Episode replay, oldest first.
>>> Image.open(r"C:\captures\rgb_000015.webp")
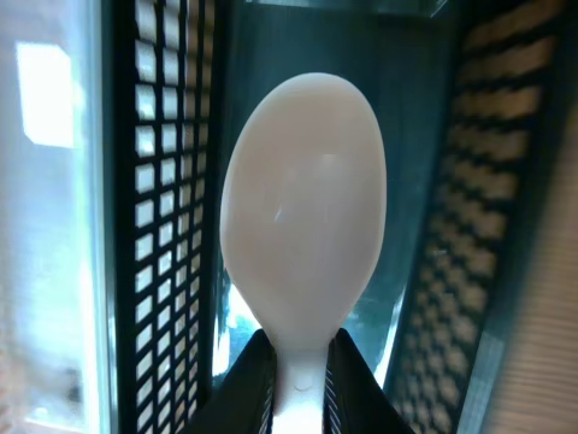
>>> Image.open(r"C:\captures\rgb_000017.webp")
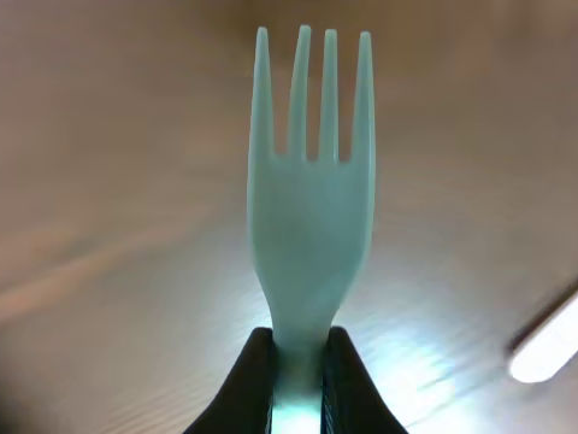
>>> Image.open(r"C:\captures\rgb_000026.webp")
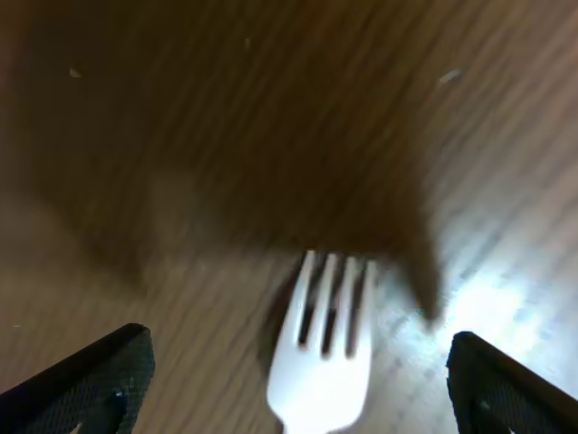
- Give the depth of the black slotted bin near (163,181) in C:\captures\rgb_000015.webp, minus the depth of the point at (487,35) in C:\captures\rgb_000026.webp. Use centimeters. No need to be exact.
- 7 centimeters
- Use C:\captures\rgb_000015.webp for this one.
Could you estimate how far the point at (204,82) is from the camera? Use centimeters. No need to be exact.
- 16 centimeters
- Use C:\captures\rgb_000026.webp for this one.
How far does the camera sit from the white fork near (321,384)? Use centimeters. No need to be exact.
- 11 centimeters
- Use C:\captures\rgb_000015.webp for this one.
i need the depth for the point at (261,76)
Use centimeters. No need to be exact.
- 18 centimeters
